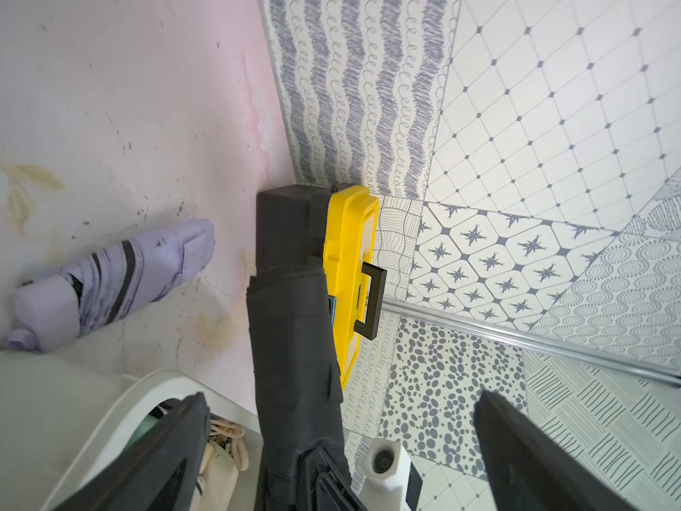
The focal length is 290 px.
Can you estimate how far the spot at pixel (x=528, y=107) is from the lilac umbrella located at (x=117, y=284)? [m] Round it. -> Approximately 0.53 meters.
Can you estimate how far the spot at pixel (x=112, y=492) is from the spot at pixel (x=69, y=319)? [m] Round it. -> Approximately 0.21 meters.
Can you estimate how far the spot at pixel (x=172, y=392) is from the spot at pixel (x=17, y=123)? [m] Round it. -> Approximately 0.19 meters.
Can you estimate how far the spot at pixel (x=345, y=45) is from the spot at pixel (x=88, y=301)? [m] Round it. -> Approximately 0.43 meters.
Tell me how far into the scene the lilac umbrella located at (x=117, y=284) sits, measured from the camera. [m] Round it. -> Approximately 0.23 meters.
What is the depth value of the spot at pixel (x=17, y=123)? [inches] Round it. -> Approximately 7 inches.
